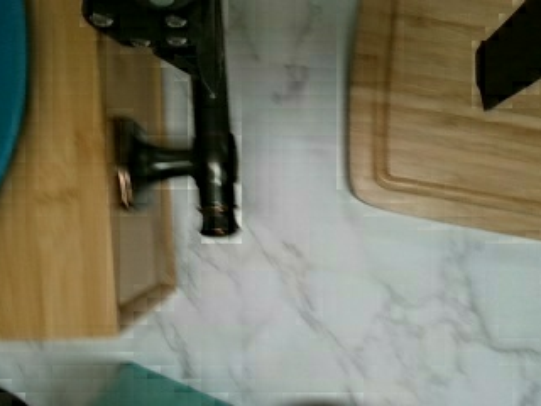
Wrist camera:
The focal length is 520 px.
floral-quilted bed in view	No
the point at [173, 127] camera depth (mm)	382
depth reading for the handle (mm)	285
the point at [38, 88] depth (mm)	250
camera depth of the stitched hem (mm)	Not in the image
